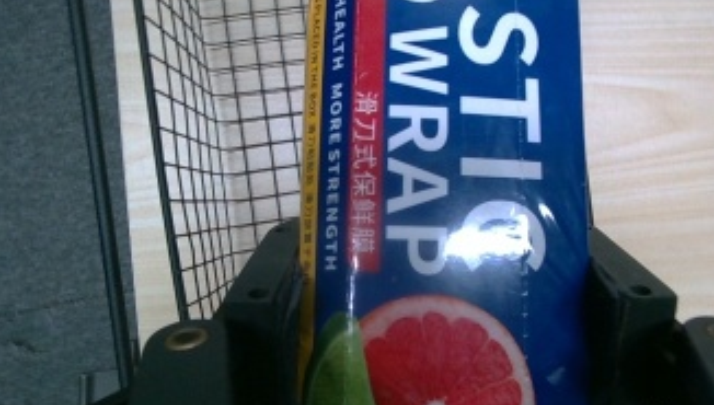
Who is nearer to the camera, the spot at x=439, y=47 or the spot at x=244, y=75?
Going with the spot at x=439, y=47.

Need to know how much deeper the spot at x=224, y=99 is than the spot at x=585, y=375. Report lengths in millimetres.
by 167 millimetres

Please report the distance between the lens and the spot at x=572, y=44. Report lengths in millimetres.
About 86 millimetres.

Give me the range from the camera to the spot at x=421, y=327. Report lengths in millimetres.
The depth is 75 millimetres.

From this vantage point, how far off is the spot at x=213, y=158? Report lengths in millimetres.
It's roughly 241 millimetres from the lens.

